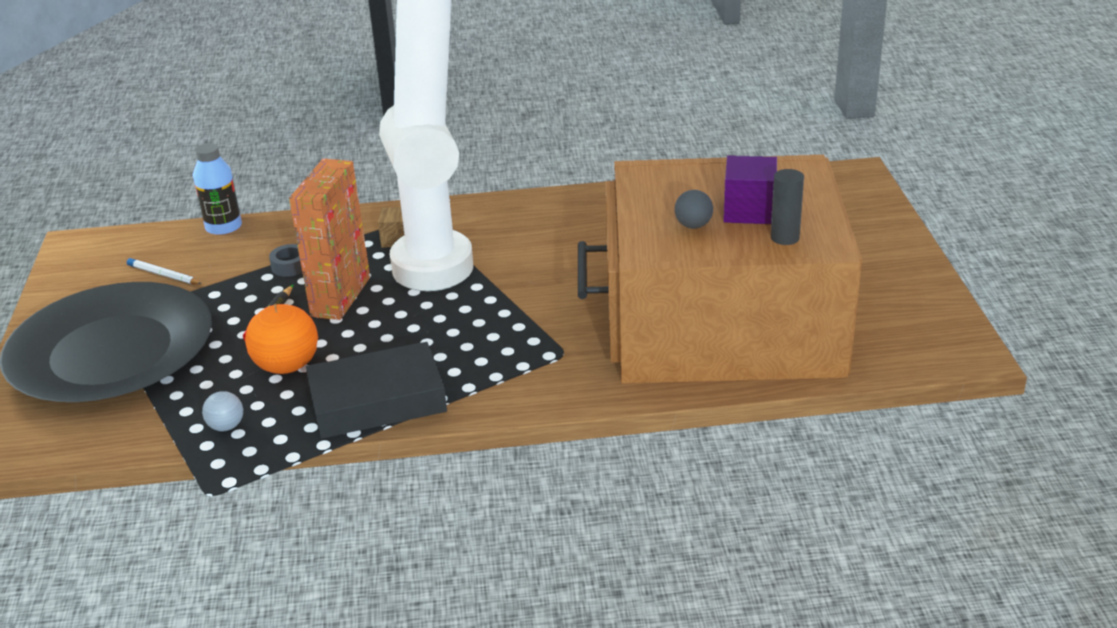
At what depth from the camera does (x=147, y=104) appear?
3848 mm

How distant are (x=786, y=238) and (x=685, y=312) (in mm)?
134

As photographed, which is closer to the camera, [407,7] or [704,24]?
[407,7]

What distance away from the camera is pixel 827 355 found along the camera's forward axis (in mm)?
1443

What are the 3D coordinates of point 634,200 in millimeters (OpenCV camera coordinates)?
(88, -131, 1501)

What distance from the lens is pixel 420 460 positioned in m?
2.48

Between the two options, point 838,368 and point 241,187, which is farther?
point 241,187

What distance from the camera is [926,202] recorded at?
10.471 ft

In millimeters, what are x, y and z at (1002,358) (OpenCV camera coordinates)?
(502, 50, 1477)

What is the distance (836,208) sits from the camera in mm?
1467

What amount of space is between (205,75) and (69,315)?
2557mm

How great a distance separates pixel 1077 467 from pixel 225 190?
159.9 cm

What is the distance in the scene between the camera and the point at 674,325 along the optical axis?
1.42 m

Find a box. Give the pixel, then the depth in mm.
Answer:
(376, 389), 1417 mm

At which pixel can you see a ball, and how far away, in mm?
(693,209), 1416 mm

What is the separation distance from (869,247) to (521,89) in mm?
2276

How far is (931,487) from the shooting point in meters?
2.36

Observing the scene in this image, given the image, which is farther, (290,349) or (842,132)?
(842,132)

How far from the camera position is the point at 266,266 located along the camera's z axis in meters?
1.70
